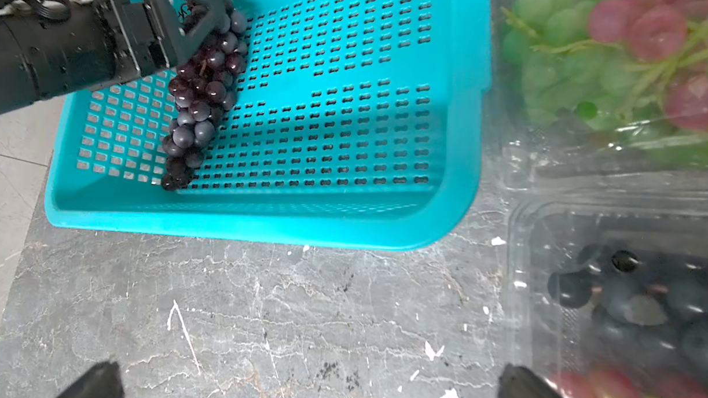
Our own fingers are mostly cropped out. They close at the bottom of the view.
camera-to-container at x=681, y=98 distance:
6.0 inches
horizontal and vertical end effector correction for the container at x=681, y=98:
right: 5.6 inches and up: 1.6 inches
